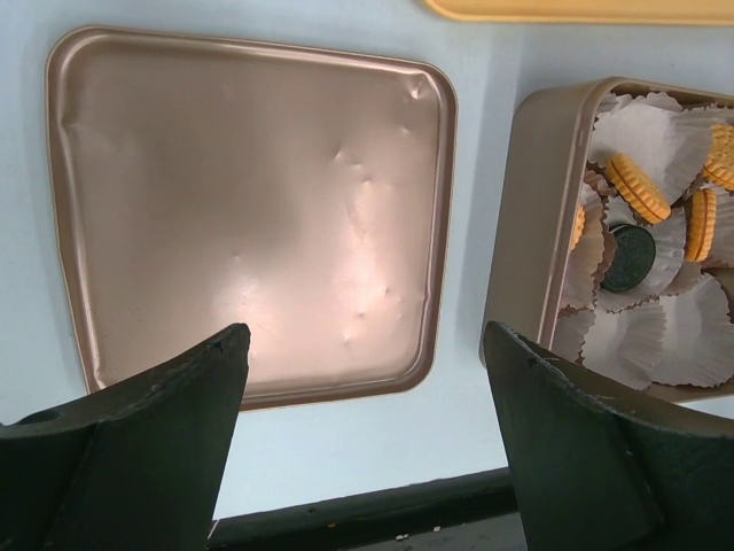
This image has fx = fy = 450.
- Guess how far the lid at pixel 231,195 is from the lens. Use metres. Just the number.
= 0.220
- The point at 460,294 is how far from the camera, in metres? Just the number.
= 0.279
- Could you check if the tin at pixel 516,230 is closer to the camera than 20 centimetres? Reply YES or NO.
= NO
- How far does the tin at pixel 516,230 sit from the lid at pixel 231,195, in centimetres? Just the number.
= 15.7
